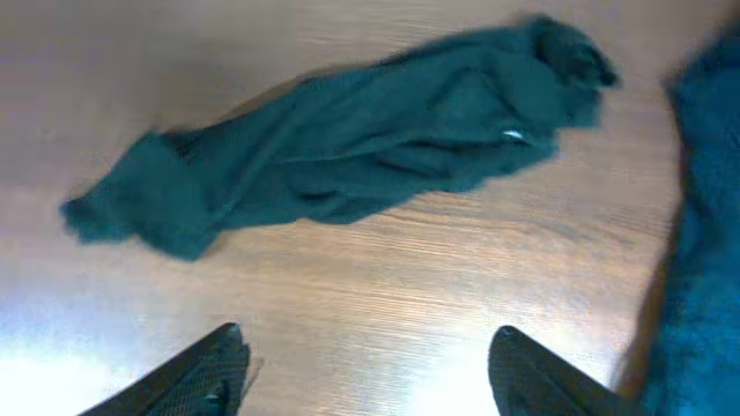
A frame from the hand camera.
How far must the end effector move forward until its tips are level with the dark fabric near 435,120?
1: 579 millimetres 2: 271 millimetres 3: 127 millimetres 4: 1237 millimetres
2
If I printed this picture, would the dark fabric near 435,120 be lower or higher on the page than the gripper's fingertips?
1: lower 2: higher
2
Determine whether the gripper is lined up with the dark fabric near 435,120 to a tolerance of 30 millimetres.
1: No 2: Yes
1
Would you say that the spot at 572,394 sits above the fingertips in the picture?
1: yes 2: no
2
